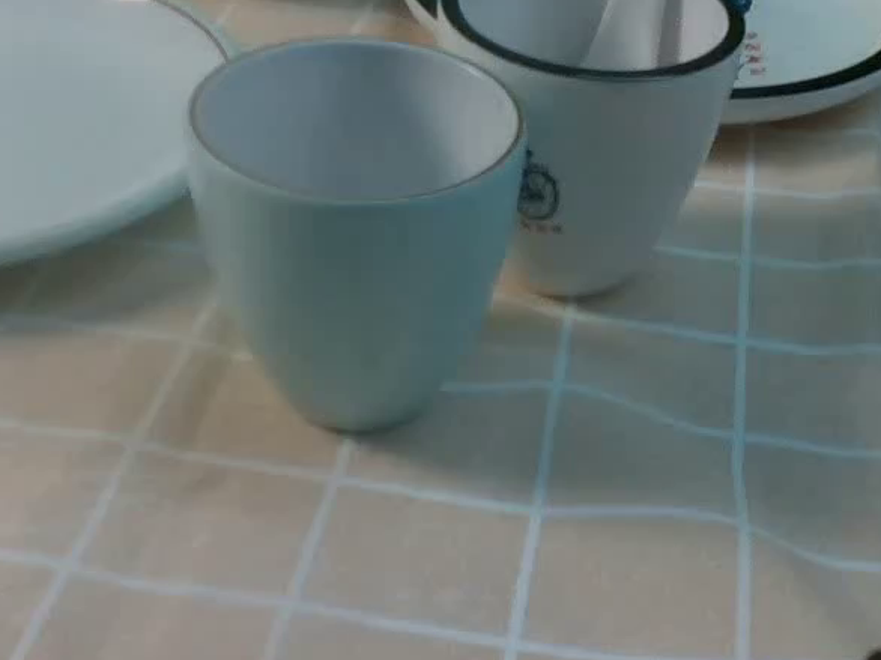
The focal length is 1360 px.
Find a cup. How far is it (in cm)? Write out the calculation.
Pixel: (352, 131)
Opposite edges: (348, 430), (359, 41)
Size in the image = √((359 - 348)² + (430 - 41)²) = 389 px
Real size ≈ 9.3 cm
Distance = focal length · real size / size in the image = 1360 · 9.3 / 389 = 32.5 cm
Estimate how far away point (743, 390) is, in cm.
35.6
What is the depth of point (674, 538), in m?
0.312
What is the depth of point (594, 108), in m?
0.324
